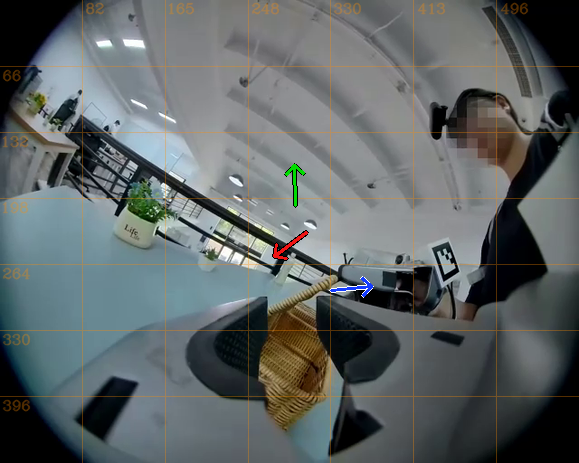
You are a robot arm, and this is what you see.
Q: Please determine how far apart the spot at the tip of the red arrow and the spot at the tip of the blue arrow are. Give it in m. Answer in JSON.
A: {"result_m": 7.88}
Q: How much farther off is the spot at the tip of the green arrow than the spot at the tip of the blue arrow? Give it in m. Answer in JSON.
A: {"result_m": 4.37}
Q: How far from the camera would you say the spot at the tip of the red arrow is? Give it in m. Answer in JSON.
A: {"result_m": 7.83}
